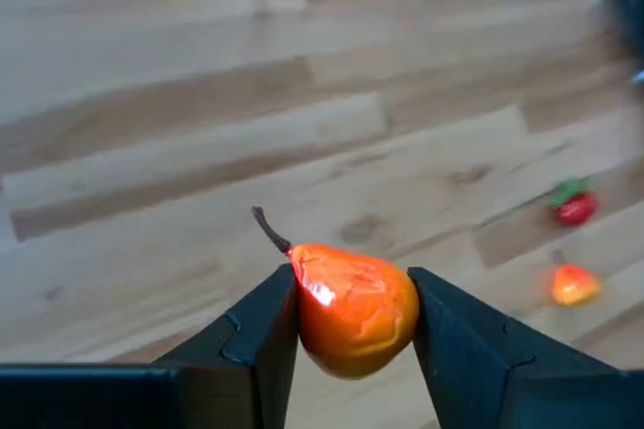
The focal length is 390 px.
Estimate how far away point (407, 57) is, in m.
0.34
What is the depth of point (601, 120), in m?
0.40
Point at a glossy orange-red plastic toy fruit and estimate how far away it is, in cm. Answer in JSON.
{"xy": [576, 286], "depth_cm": 32.8}
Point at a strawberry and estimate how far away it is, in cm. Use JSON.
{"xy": [576, 203], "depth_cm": 34.7}
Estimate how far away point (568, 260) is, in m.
0.36
